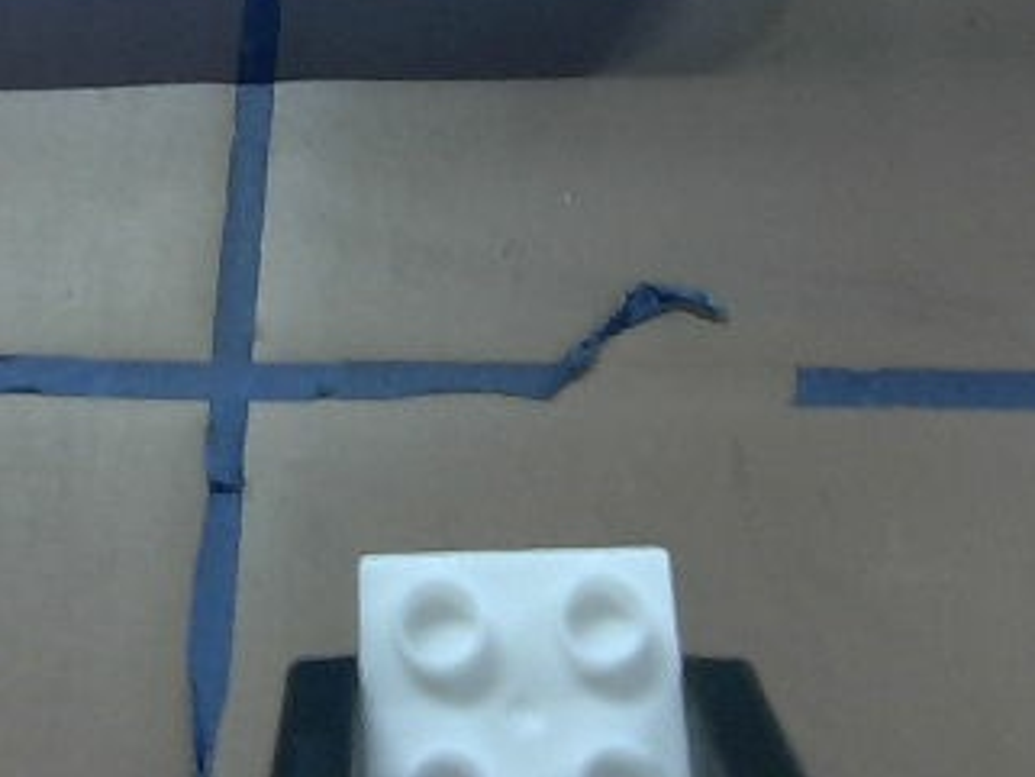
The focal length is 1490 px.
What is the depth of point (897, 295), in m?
0.36
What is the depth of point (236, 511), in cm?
34.1
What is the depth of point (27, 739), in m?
0.32
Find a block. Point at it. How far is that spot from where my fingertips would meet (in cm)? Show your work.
Where the fingertips would meet: pixel (523, 763), depth ≈ 16.0 cm
Block: pixel (520, 672), depth ≈ 14.4 cm
Ahead = object depth - fingertip depth = 14.4 - 16.0 = -1.6 cm
Right of the fingertips ≈ -0.1 cm
Down from the fingertips ≈ -1.5 cm
Distance = √(ahead² + right² + down²) = √((-1.6)² + (-0.1)² + (-1.5)²) = 2.2 cm
